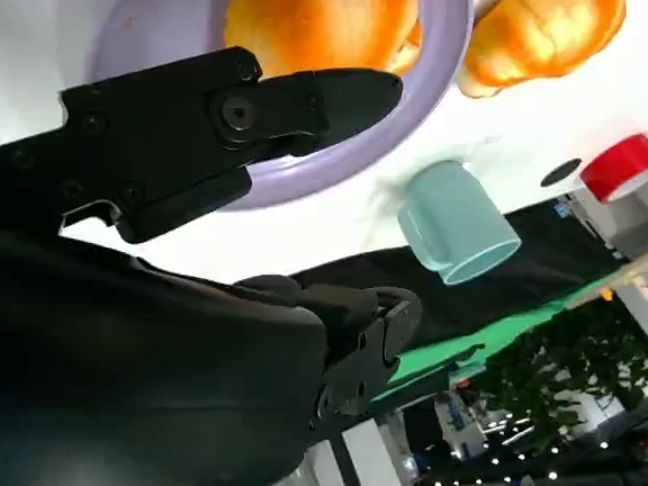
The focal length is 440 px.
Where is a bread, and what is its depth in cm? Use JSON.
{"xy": [318, 8], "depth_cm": 16.8}
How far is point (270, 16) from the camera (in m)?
0.169
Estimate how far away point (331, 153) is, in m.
0.305
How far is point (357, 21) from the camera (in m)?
0.176
